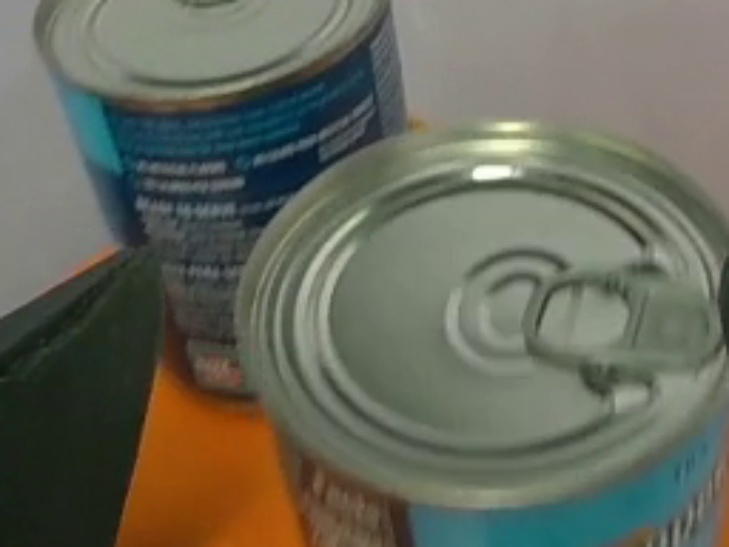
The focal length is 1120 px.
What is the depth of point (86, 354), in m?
0.117
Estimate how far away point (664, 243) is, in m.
0.189
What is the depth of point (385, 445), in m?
0.165
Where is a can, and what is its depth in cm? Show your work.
Position in the image: (479, 331)
Opposite edges: (284, 456), (728, 463)
Span in pixels = sqrt((728 - 284)^2 + (463 - 456)^2) = 444 px
Real span: about 6.9 cm
Distance = focal length * real span / span in pixels = 1120 * 6.9 / 444 = 17.4 cm
